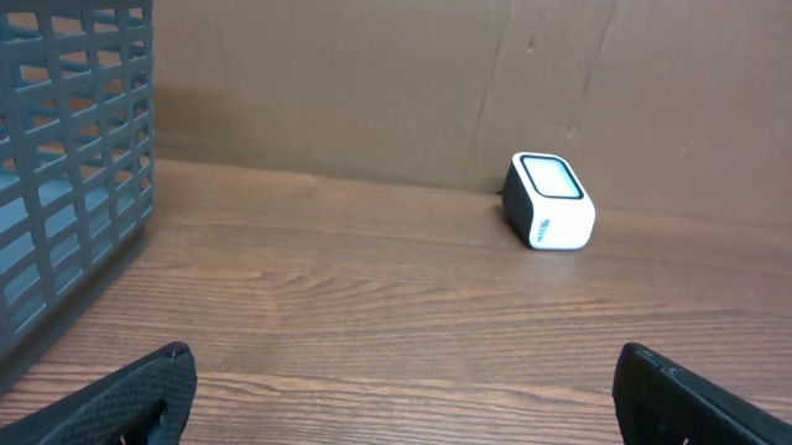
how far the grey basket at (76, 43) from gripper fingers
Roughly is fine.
The separation between the fingertips and the grey basket at (76, 43) measures 28 centimeters.
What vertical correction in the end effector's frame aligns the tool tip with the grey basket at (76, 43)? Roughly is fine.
In the end effector's frame, the vertical correction needed to align with the grey basket at (76, 43) is 6 centimeters up.
